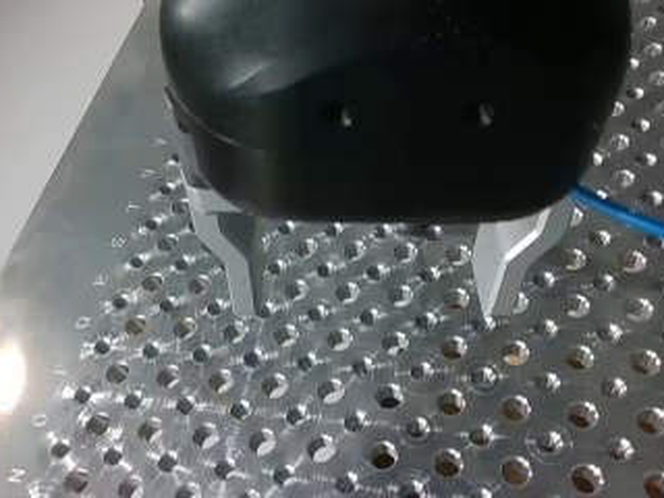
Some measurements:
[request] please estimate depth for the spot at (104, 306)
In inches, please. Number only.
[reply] 9.8
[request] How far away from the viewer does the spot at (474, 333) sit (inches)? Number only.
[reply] 8.6
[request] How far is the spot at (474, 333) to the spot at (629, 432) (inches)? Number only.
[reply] 2.2
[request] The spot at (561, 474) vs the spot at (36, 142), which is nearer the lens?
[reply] spot at (561, 474)
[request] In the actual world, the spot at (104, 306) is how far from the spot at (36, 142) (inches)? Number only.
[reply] 6.6
